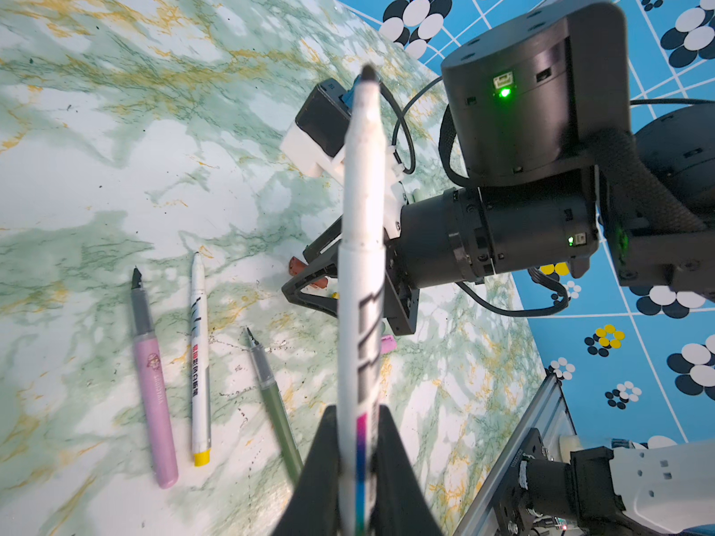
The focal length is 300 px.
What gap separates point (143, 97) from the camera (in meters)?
0.22

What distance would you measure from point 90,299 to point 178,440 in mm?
96

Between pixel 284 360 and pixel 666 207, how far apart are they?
248 millimetres

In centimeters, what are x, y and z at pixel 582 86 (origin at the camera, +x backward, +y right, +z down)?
(-12.0, 9.2, -7.0)

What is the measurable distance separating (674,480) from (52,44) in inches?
26.17

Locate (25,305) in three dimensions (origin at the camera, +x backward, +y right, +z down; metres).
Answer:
(-0.160, -0.176, 0.018)

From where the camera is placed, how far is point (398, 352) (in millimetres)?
356

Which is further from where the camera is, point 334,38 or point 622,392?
point 622,392

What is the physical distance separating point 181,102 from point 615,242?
0.31 metres

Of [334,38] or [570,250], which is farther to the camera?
[334,38]

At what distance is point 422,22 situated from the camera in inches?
23.50

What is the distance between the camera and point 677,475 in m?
0.34

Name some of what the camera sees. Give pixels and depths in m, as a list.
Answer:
- green pen (274, 403): 0.231 m
- yellow-ended white pen (200, 371): 0.202 m
- pink pen (157, 394): 0.183 m

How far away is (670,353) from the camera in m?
0.58

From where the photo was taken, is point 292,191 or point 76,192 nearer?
point 76,192

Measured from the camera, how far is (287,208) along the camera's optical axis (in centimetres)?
29.5

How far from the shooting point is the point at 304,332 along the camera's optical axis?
0.28 m

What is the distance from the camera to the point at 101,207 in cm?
19.1
